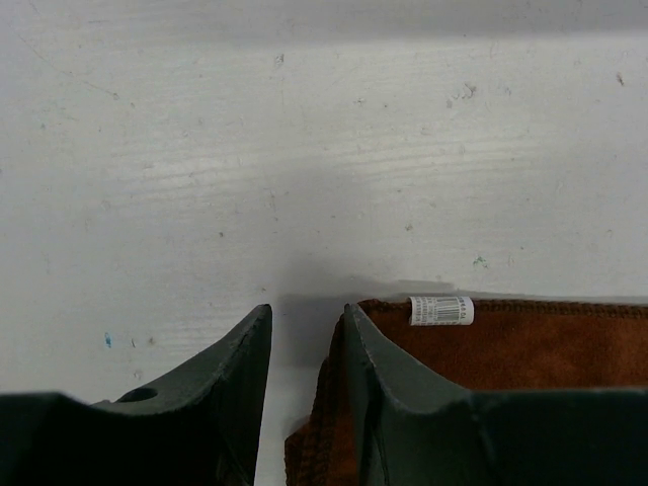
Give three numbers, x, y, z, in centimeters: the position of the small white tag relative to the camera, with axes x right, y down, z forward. (4.0, 2.6, 15.9)
